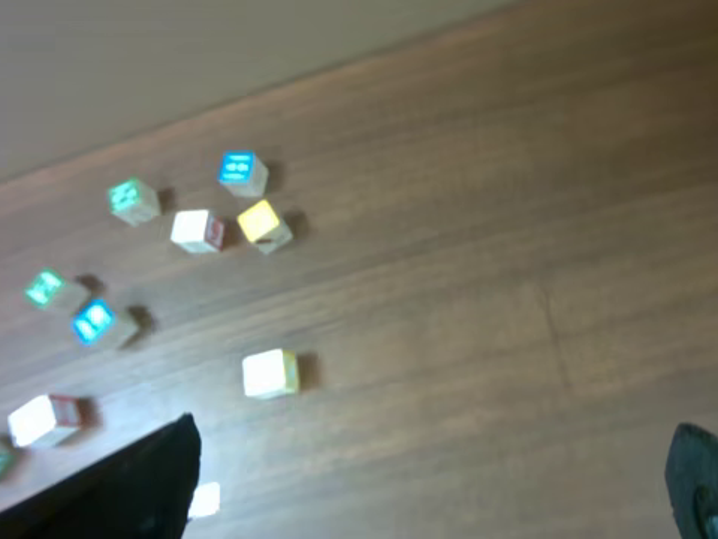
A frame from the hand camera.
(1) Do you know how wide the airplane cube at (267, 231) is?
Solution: 0.032 metres
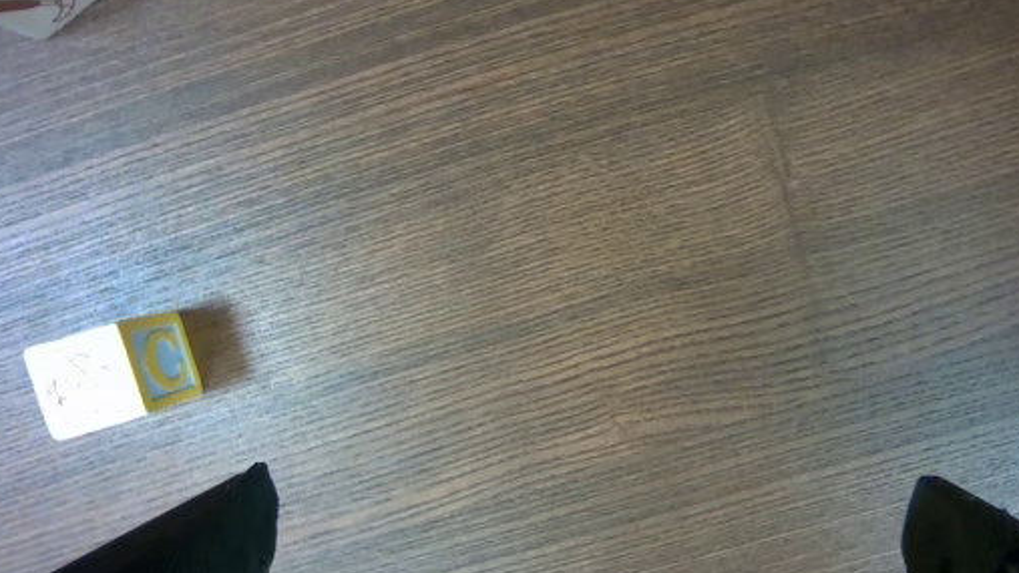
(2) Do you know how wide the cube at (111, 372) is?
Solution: 0.028 metres
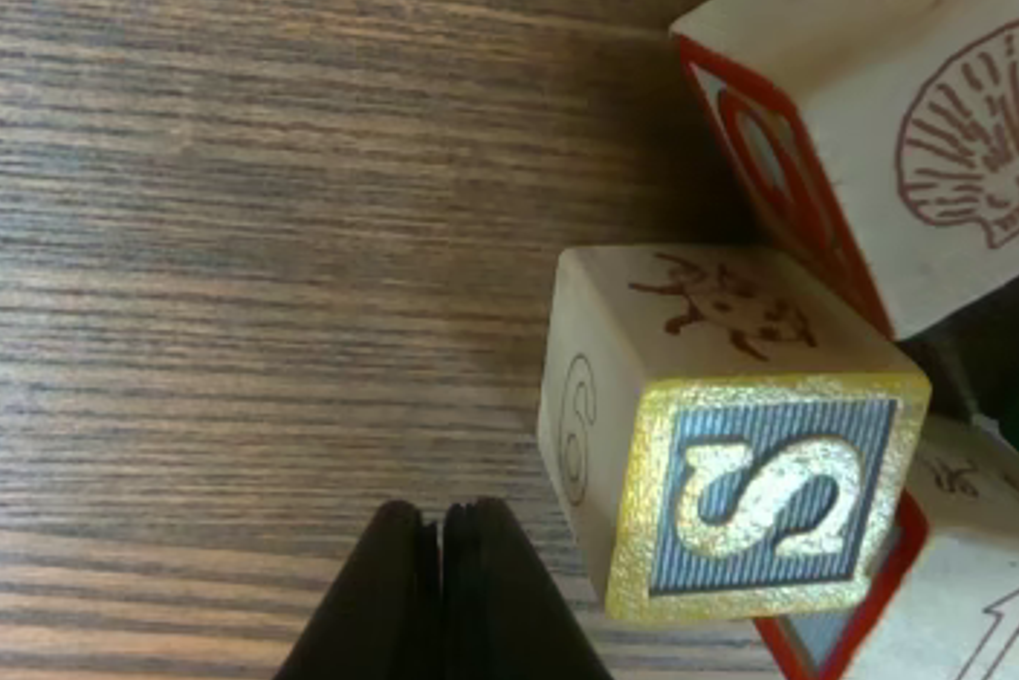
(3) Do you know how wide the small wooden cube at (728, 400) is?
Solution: 0.042 metres
